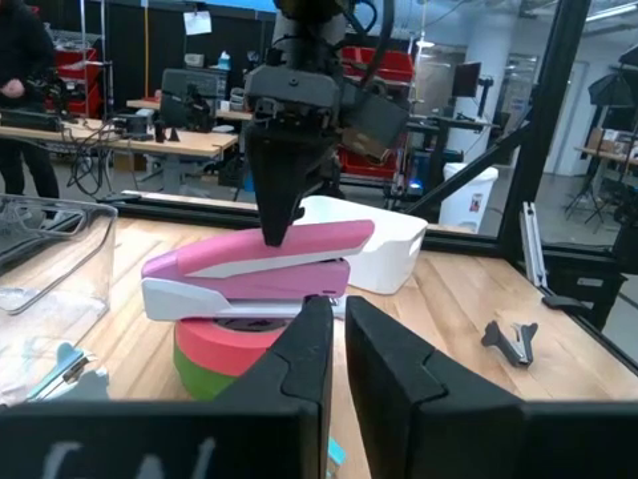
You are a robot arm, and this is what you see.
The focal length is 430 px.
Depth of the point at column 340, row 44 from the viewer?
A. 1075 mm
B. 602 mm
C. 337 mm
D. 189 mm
C
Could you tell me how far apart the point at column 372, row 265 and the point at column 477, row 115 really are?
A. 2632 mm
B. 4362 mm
B
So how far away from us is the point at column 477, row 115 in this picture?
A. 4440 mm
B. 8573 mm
A
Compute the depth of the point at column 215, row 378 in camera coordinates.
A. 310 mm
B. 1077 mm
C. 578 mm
A
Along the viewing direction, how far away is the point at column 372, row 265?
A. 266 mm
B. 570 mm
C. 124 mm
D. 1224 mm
B
